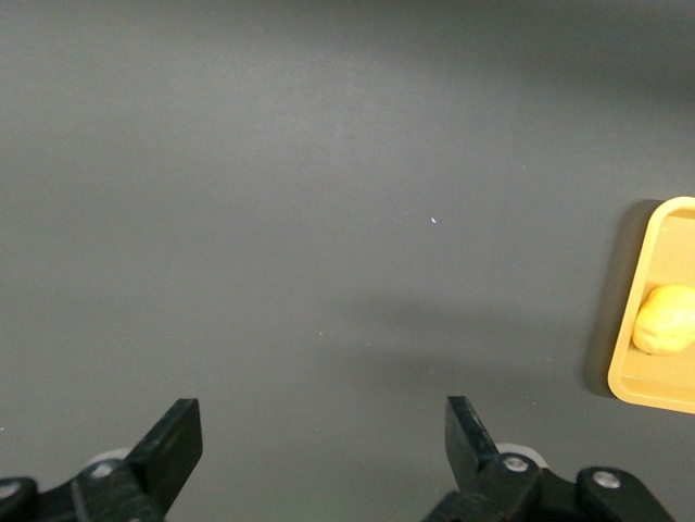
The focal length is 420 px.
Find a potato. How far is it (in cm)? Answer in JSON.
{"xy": [664, 318], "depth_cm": 49.3}
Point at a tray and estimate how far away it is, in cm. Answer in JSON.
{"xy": [647, 383], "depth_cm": 55.1}
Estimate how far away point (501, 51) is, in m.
0.50
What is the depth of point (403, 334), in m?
0.57
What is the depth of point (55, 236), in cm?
59.0
